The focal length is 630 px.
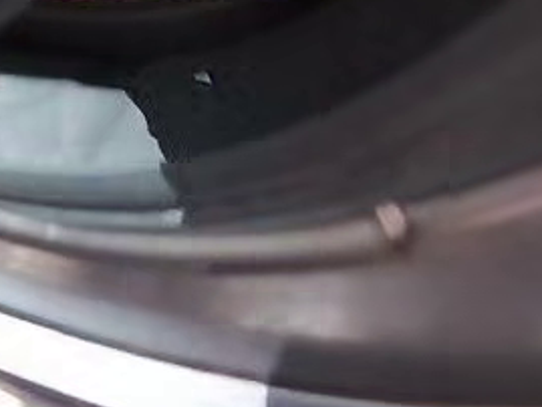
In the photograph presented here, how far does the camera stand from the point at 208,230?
13.8 cm

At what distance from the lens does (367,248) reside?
0.13m

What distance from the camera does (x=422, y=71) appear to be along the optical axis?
0.12m

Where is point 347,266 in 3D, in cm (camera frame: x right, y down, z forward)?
(1.4, 1.2, 13.0)

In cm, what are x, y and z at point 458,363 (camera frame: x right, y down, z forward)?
(3.4, 3.0, 13.3)

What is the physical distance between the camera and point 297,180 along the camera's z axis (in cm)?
12.9

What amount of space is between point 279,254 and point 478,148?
43mm

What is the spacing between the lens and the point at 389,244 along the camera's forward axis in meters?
0.12

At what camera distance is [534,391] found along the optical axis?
0.13m

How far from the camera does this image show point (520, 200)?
0.378 ft

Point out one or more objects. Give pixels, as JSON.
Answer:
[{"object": "grey door seal", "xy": [456, 119]}]

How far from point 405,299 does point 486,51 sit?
48 millimetres

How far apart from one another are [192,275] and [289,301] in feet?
0.07

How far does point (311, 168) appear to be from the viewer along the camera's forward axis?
128 mm

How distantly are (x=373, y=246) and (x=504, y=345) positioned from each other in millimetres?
29
